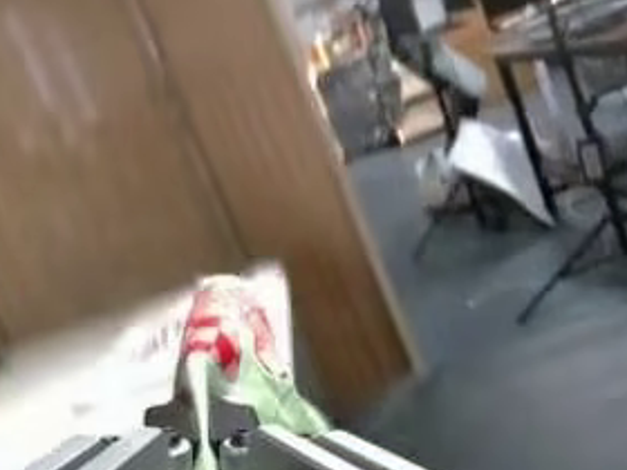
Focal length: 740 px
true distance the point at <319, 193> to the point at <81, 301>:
0.57 m
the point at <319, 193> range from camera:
1.09 m
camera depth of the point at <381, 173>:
5.38 m
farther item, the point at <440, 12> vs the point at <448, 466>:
the point at <440, 12>
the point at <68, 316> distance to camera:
1.38 m
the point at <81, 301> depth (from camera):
1.38 m
